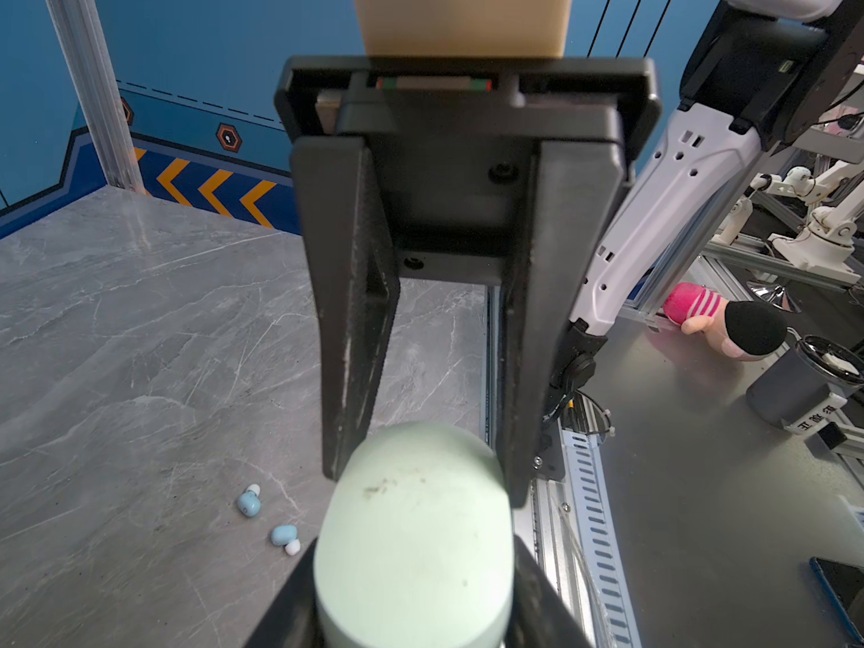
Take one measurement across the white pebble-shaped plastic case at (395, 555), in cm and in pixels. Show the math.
Actual span ≈ 3.9 cm
Opposite edges: (314, 555), (513, 555)
Span in the image = 513 - 314 = 199 px
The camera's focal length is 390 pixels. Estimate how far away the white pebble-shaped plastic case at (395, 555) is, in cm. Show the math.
Distance = focal length × actual span / span in the image = 390 × 3.9 / 199 = 7.6 cm
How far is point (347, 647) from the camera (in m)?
0.07
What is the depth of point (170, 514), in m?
0.34
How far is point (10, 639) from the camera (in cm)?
26.6
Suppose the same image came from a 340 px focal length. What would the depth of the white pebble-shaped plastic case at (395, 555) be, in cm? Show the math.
Distance = focal length × actual span / span in the image = 340 × 3.9 / 199 = 6.7 cm
